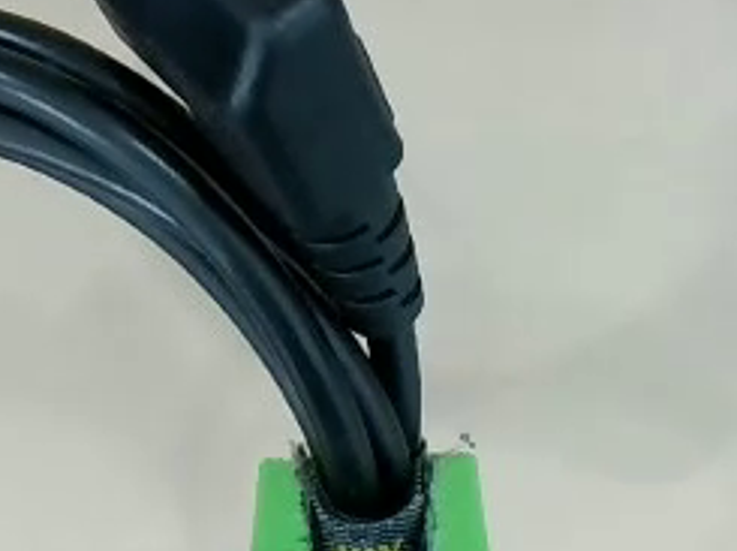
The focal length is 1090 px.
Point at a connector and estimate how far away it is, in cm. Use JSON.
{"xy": [248, 37], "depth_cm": 9.8}
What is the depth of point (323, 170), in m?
0.11
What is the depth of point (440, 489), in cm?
13.4
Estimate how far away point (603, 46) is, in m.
0.24
